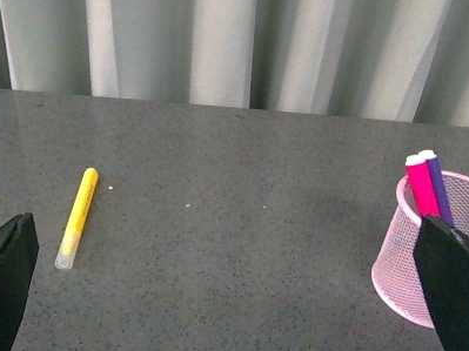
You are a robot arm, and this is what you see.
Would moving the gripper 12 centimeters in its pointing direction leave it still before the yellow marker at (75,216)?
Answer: yes
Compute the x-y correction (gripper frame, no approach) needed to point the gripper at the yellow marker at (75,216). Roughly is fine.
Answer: 11 centimeters to the left and 22 centimeters down
